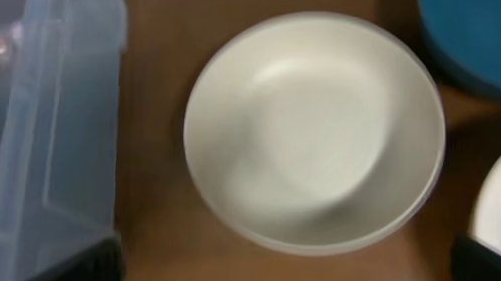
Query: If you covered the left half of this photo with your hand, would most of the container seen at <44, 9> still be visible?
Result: no
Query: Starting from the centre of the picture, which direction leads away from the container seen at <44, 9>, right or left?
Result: right
